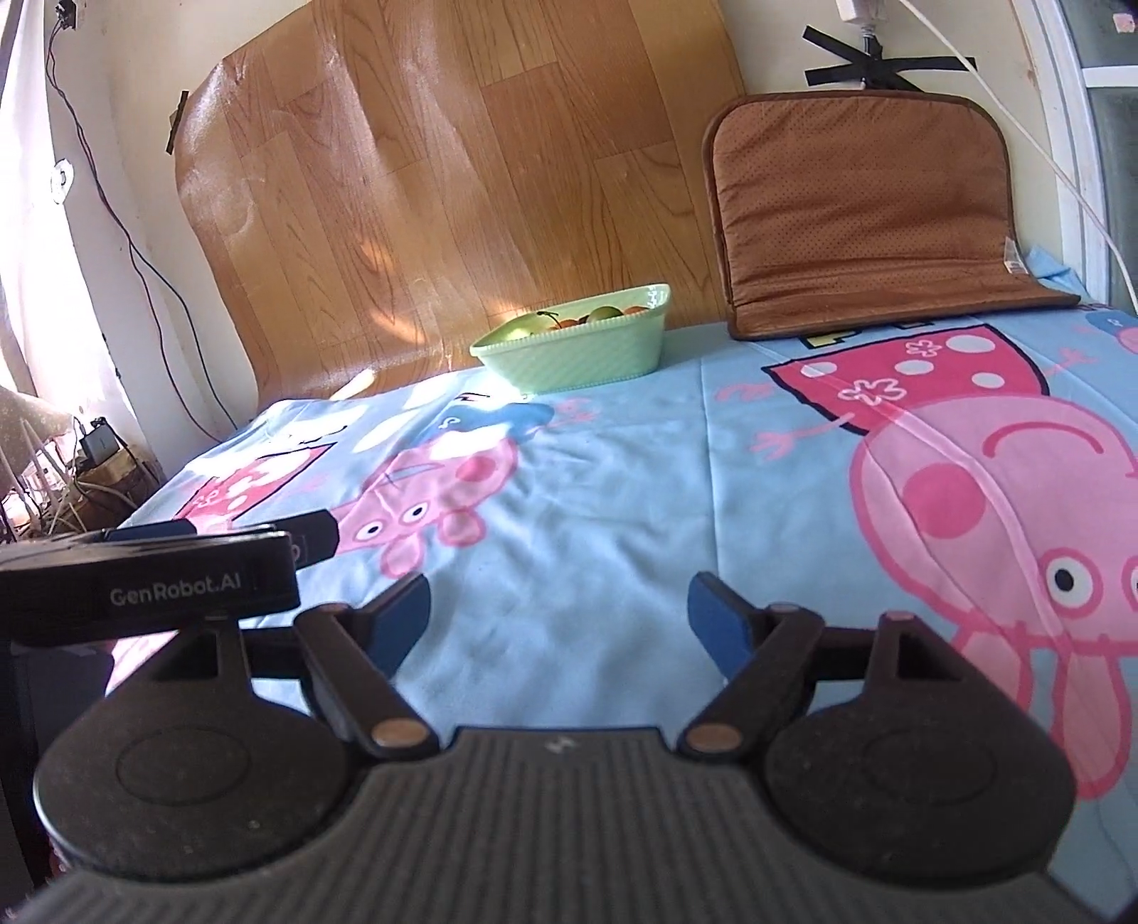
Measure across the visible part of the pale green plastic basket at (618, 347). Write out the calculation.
Real size ≈ 15.1 cm
Edge pixels: (484, 364), (663, 326)
Apparent size = √((663 - 484)² + (364 - 326)²) = 183 px
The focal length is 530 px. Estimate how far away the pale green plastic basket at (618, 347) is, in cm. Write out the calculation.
Distance from the camera = focal length × real size / apparent size = 530 × 15.1 / 183 = 43.7 cm
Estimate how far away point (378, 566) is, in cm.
27.3
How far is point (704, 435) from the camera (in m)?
0.299
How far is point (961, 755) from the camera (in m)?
0.042
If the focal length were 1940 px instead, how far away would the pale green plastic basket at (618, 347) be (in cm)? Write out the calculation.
Distance from the camera = focal length × real size / apparent size = 1940 × 15.1 / 183 = 160.1 cm
